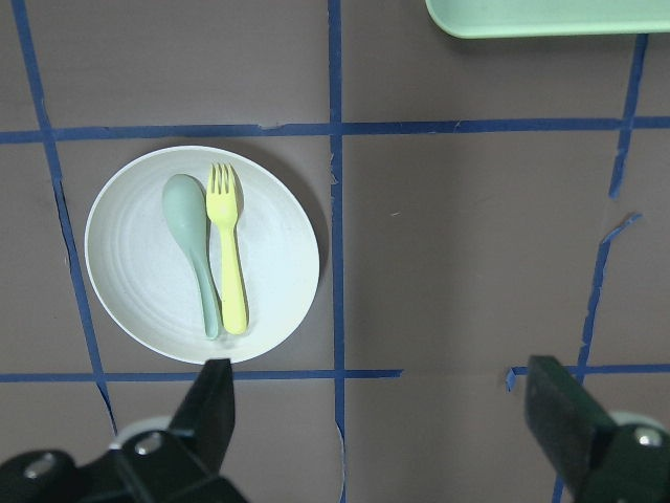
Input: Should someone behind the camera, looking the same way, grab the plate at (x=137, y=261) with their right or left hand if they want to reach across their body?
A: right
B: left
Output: A
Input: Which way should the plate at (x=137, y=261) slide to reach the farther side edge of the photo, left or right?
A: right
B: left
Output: A
